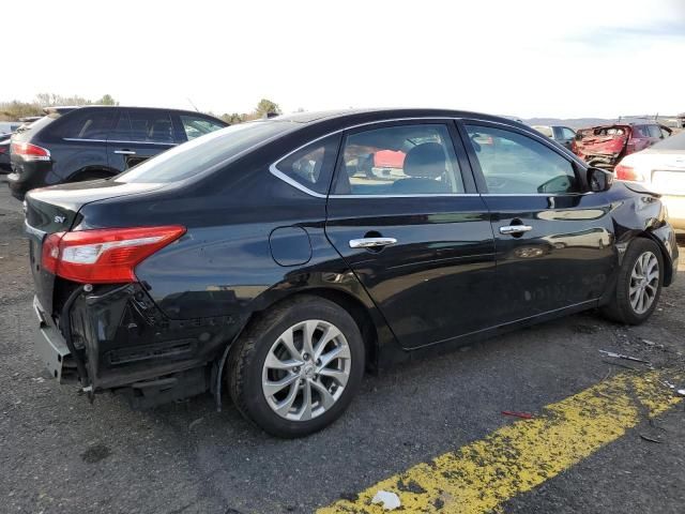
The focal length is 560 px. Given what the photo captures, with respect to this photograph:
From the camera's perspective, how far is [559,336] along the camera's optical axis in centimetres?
415

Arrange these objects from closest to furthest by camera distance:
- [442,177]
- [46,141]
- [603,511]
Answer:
[603,511] < [442,177] < [46,141]

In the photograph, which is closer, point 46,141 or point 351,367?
point 351,367

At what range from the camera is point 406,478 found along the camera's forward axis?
2.48 meters

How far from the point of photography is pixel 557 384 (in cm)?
340

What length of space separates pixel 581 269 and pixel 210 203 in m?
2.61

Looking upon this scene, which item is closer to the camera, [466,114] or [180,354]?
[180,354]

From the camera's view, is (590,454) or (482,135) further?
(482,135)

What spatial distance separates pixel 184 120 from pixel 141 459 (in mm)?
6305

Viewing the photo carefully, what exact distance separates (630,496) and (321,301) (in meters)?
1.57

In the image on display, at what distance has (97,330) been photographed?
226 cm

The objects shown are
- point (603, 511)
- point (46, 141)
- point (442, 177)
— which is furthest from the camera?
point (46, 141)

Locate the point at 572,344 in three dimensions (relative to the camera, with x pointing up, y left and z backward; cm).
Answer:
(-62, -164, -401)

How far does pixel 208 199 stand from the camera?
8.12 feet

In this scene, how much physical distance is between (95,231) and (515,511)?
2038 millimetres

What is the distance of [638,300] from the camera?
429 centimetres

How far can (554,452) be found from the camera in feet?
8.84

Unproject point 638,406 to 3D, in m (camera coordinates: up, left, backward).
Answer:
(-0.84, -1.66, -3.15)

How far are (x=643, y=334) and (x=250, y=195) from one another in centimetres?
328

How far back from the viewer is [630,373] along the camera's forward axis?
141 inches

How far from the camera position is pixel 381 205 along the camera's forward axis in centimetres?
290

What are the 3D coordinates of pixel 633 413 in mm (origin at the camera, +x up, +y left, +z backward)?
(-852, -1579, -3061)

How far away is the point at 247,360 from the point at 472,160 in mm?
1791
